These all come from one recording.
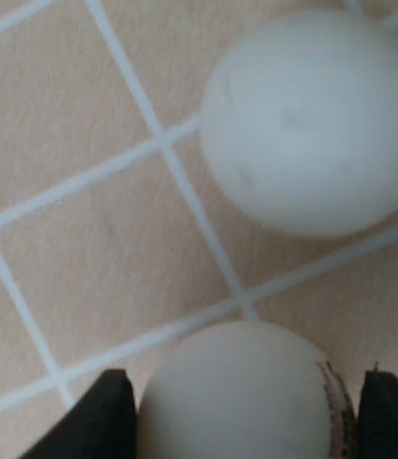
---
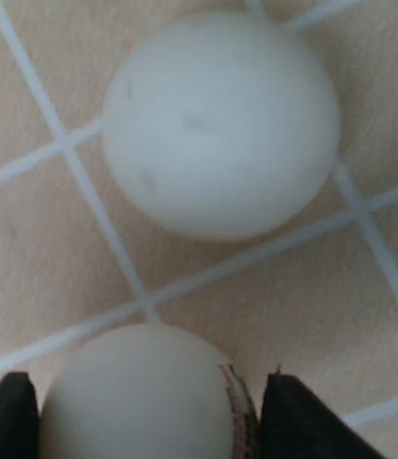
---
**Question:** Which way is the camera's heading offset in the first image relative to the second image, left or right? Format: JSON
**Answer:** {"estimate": "left"}

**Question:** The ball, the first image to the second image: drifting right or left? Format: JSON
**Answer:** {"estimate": "left"}

